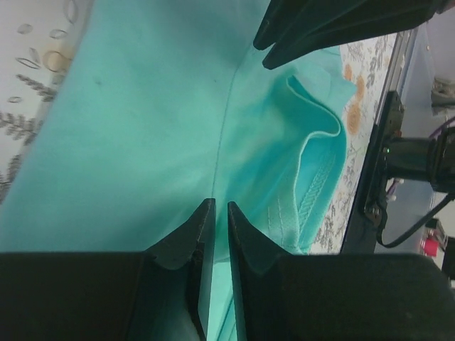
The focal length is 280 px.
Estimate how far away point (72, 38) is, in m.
0.124
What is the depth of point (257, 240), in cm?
8.9
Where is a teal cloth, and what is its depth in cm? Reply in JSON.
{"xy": [169, 117], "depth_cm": 15.5}
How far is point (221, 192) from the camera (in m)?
0.180
